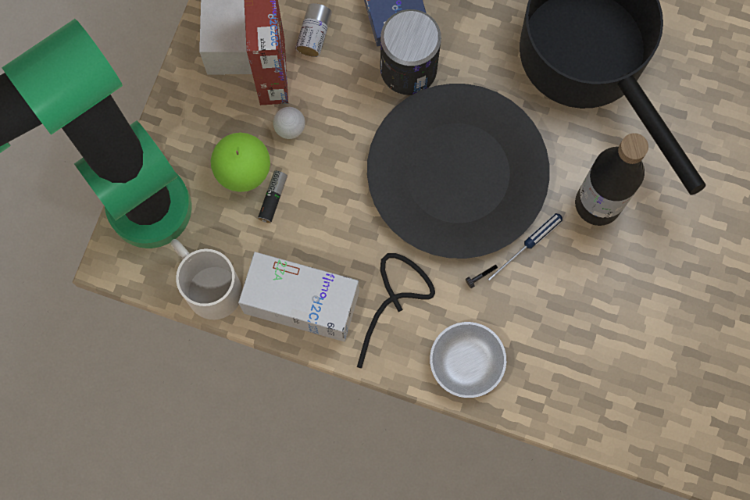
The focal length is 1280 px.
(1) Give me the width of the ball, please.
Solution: 0.04 m
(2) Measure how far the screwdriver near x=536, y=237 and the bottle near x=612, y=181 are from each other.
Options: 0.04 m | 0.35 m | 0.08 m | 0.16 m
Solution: 0.16 m
